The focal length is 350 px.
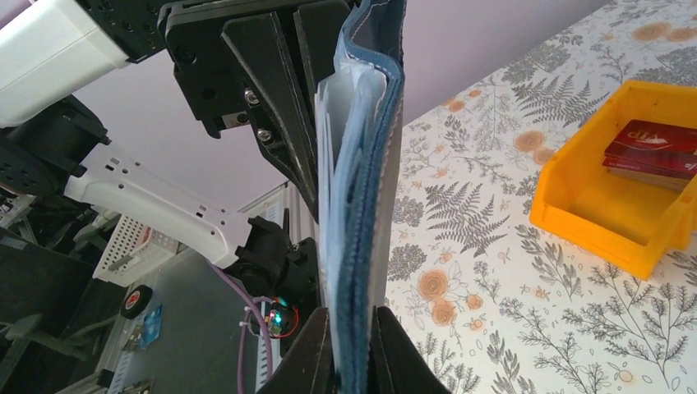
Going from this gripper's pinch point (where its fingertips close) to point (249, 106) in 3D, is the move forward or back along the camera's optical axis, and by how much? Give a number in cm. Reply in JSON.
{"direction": "forward", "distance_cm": 5.4}

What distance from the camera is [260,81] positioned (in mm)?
119

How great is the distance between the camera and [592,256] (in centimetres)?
36.6

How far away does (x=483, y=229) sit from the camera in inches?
17.96

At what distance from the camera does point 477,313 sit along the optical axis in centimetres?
39.5

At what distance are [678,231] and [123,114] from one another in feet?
2.628

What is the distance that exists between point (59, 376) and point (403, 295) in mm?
2488

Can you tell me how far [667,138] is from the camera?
0.363 metres

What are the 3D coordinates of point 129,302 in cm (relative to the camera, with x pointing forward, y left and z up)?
(81.5, 51.4, -23.9)

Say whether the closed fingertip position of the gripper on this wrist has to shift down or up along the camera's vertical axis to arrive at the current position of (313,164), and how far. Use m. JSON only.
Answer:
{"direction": "up", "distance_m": 0.045}

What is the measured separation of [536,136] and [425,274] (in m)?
0.255

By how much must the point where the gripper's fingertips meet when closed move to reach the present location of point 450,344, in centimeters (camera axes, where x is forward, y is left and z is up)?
(29.4, -11.0, -12.6)

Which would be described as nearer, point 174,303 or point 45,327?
point 174,303

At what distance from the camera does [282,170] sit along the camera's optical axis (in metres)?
0.152

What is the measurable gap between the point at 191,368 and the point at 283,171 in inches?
22.63

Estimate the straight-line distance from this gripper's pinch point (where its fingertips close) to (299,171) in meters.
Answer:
0.052

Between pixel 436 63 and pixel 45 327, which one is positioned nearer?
pixel 436 63

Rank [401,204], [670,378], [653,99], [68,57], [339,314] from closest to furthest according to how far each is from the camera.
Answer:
[339,314] < [68,57] < [670,378] < [653,99] < [401,204]

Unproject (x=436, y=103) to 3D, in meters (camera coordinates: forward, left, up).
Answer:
(0.712, -0.174, 0.195)

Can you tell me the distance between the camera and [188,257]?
2.724ft

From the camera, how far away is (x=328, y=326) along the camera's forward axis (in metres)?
0.078

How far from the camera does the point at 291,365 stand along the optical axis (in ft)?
0.203

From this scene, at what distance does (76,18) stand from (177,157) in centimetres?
53.0

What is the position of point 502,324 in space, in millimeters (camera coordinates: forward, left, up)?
(373, -162, -133)

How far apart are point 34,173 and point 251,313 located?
1.174 ft

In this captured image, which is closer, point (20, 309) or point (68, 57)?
point (68, 57)

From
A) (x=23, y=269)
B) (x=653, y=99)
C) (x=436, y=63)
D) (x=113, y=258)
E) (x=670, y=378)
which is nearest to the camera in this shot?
(x=670, y=378)
